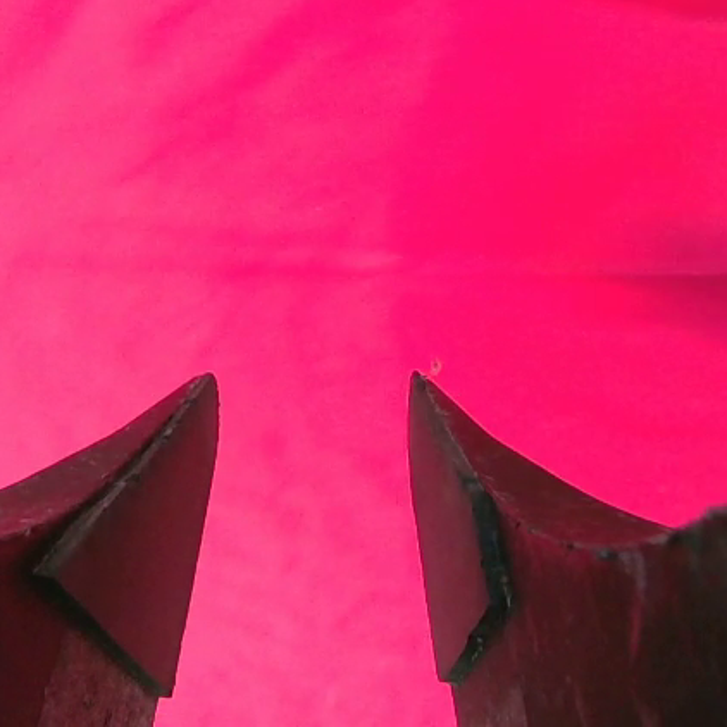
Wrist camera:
Query: Tell the distance of the fingers tips to the fabric seen at (310, 150).
Options: 9.0 centimeters | 4.6 centimeters
Result: 9.0 centimeters
